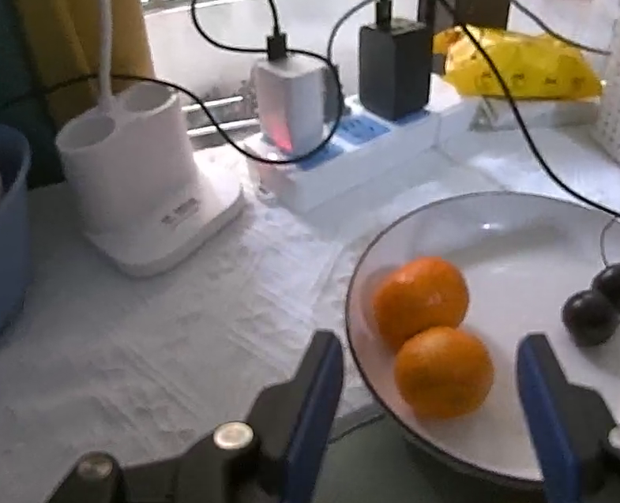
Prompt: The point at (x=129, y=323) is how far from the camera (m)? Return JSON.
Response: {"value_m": 0.25}

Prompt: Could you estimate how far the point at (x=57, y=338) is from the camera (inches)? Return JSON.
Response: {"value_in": 10}

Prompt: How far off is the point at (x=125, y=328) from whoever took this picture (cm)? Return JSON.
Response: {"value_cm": 25}

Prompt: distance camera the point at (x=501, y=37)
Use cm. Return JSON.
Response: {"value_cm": 34}

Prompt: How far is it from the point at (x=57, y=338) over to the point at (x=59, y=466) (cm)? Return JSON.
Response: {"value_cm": 8}

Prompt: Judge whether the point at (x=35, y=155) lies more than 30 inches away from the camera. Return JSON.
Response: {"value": false}

